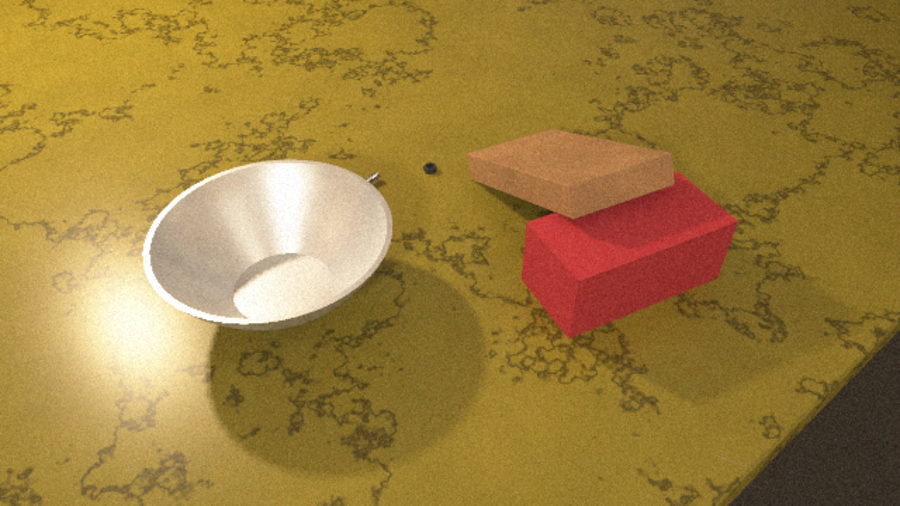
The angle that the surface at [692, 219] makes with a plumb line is 90°.
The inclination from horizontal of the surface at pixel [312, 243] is 46°.
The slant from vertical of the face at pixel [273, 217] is 42°.
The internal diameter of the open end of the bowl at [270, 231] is 5.8 inches.
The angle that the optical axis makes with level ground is 43°.
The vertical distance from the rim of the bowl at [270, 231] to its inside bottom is 2.0 inches.
